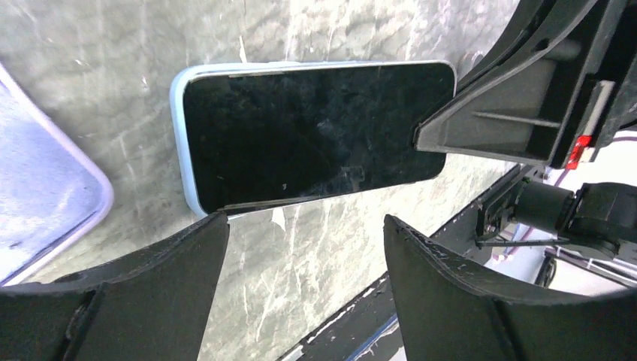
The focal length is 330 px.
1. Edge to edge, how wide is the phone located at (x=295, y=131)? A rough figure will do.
3 inches
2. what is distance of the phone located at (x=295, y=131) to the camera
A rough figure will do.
7 inches
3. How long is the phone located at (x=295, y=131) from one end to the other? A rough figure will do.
5 inches
